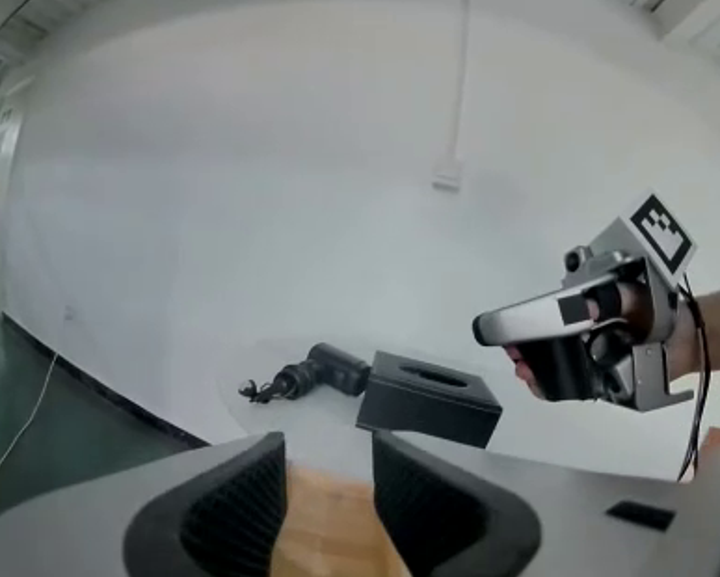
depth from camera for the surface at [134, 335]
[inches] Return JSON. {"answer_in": 41.6}
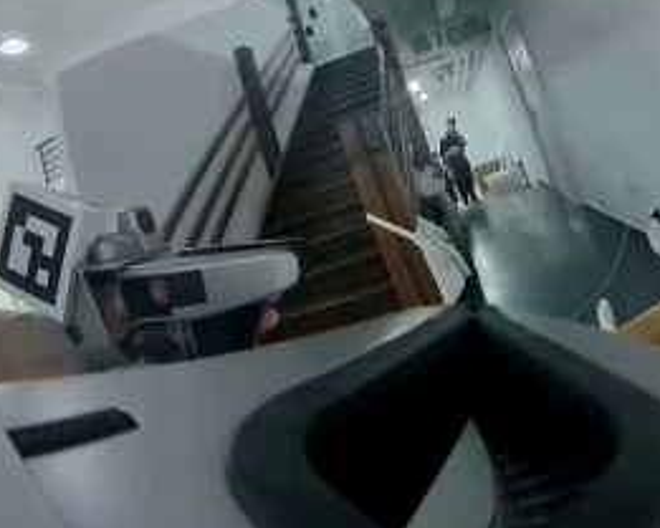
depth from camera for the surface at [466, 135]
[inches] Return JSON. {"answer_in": 194.3}
